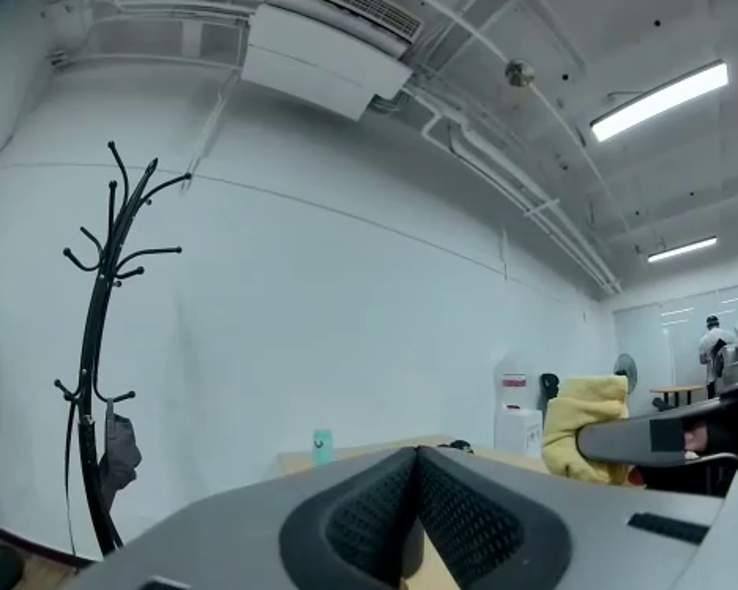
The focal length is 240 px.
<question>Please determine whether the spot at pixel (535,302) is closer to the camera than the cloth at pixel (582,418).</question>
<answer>no</answer>
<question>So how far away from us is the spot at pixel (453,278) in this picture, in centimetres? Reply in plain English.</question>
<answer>The z-distance from the camera to the spot at pixel (453,278) is 199.3 centimetres.</answer>
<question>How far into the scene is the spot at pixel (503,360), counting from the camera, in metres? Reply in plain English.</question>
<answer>The distance from the camera to the spot at pixel (503,360) is 1.940 metres.</answer>
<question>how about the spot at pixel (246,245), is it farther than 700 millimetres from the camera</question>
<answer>yes</answer>
